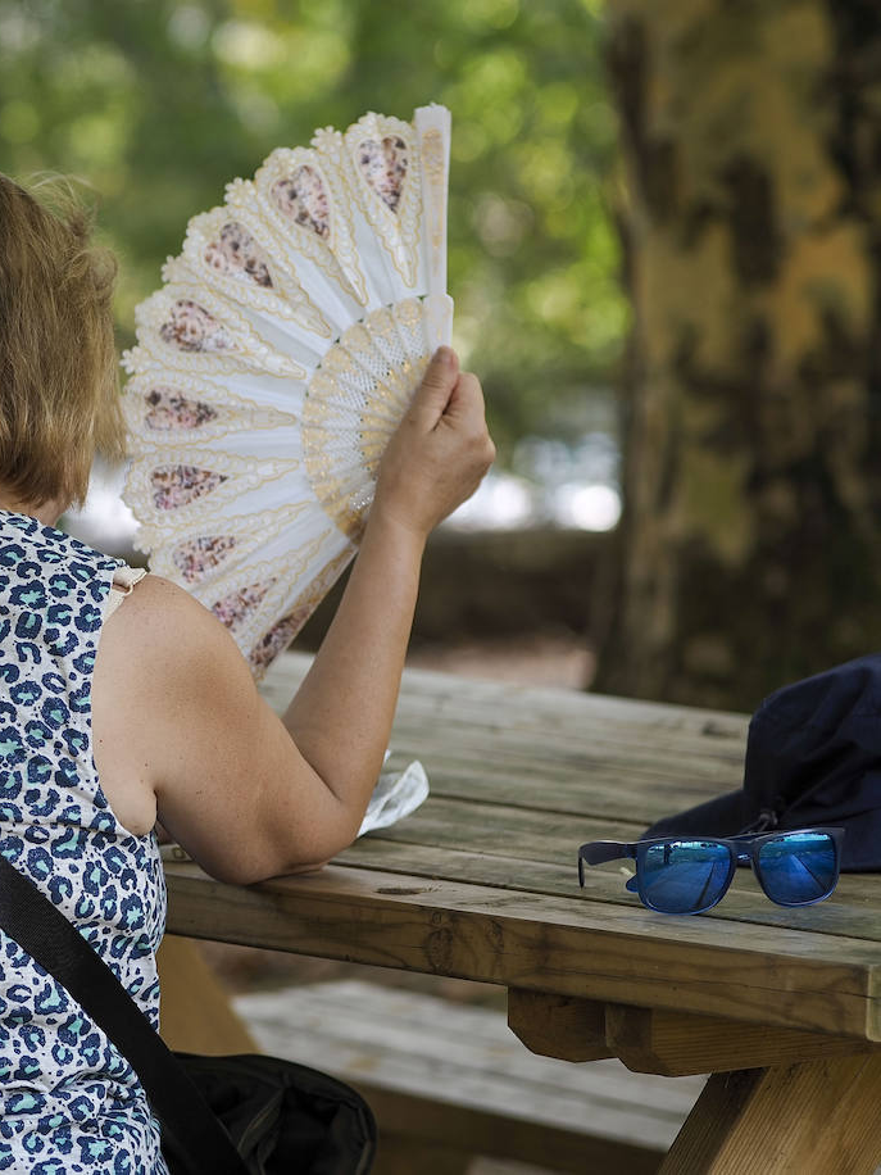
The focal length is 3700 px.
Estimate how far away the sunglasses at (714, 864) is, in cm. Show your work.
Edge pixels: (579, 881), (840, 866)
Real size ≈ 19.8 cm
Apparent size = √((840 - 579)² + (881 - 866)²) = 261 px
Distance = focal length × real size / apparent size = 3700 × 19.8 / 261 = 280.7 cm
